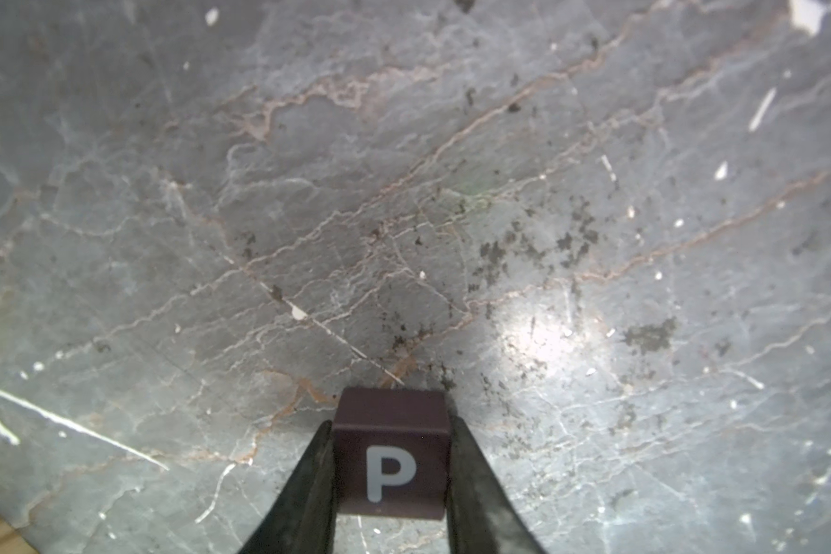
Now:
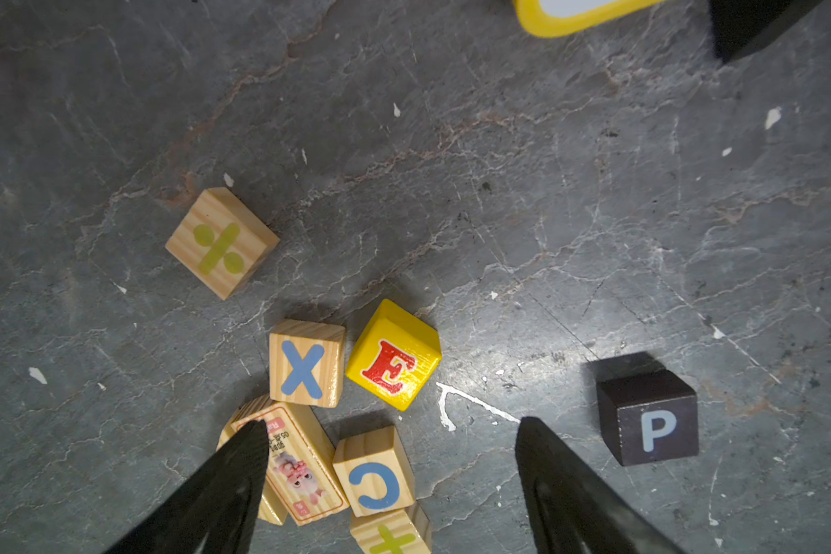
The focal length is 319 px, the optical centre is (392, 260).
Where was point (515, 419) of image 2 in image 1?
[85, 430]
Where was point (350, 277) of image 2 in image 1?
out of view
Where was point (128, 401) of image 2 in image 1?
out of view
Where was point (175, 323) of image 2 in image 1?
out of view
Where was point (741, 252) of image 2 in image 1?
[285, 188]
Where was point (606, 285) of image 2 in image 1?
[121, 242]
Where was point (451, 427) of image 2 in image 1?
[13, 440]
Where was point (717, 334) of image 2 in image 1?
[295, 313]
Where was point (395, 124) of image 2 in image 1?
out of view
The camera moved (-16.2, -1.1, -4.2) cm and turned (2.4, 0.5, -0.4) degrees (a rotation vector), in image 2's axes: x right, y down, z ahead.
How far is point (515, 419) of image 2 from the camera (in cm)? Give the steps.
In image 1: (85, 430)
Lens distortion: small, but non-square pixels can throw off triangulation
Depth ≈ 14.7 cm
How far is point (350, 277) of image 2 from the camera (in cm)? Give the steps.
In image 1: out of view, so can't triangulate
Depth ≈ 13.6 cm
